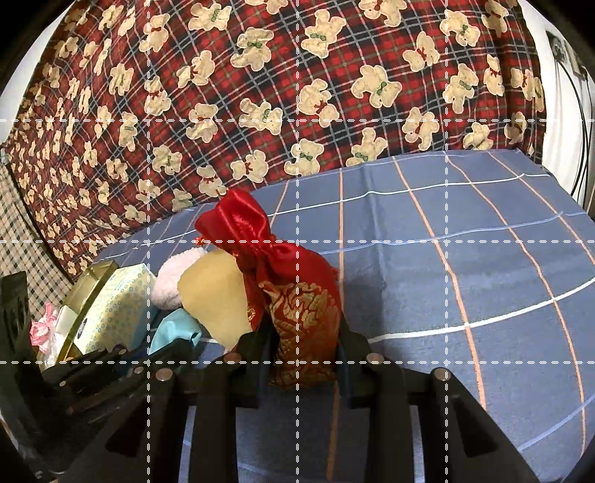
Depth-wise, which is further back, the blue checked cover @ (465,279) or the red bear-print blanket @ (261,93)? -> From the camera's viewpoint, the farther of the blue checked cover @ (465,279) and the red bear-print blanket @ (261,93) is the red bear-print blanket.
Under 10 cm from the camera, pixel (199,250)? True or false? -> False
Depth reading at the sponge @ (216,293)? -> In this image, the depth of the sponge @ (216,293) is roughly 13.1 cm.
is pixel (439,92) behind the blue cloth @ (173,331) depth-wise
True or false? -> True
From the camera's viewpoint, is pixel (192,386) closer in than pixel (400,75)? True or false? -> True
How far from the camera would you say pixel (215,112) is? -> The camera is separated from pixel (215,112) by 29.5 cm.
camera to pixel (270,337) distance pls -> The camera is separated from pixel (270,337) by 9.1 cm.
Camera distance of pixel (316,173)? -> The estimated depth of pixel (316,173) from the camera is 37.1 cm.
